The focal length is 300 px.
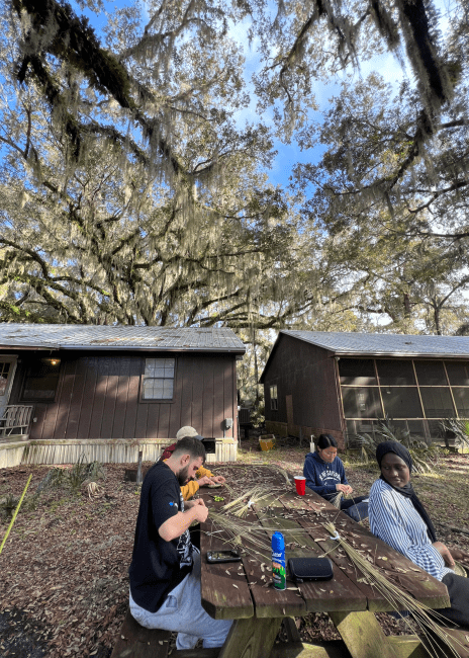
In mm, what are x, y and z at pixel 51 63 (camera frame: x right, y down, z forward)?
(-4355, -6299, 7098)

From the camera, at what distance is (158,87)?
27.8 feet

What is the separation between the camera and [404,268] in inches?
563

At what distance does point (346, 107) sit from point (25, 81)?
784cm

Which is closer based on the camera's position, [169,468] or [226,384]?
[169,468]

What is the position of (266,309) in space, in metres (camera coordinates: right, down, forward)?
(1.84, -1.14, 17.25)

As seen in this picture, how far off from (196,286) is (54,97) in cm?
935

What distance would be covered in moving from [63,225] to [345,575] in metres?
14.2

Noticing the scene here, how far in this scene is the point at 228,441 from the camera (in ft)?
28.4

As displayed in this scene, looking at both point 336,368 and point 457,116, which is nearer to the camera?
point 457,116

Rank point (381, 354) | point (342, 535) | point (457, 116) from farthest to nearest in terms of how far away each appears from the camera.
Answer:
point (381, 354) → point (457, 116) → point (342, 535)

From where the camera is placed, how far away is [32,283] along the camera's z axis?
1438cm

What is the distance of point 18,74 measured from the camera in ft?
21.2

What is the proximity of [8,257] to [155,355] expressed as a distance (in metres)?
9.55

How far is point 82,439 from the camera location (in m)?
8.44

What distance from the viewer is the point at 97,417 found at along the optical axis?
8.64 m

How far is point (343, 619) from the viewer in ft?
5.32

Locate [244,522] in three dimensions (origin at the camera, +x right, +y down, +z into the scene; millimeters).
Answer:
(75, 1504, 2322)

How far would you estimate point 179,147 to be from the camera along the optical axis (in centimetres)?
1059

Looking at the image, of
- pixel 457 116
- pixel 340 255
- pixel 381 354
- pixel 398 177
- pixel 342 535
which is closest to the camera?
pixel 342 535

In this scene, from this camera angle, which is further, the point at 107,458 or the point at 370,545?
the point at 107,458

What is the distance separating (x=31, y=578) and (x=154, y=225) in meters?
12.6

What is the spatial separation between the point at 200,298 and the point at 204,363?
792 centimetres
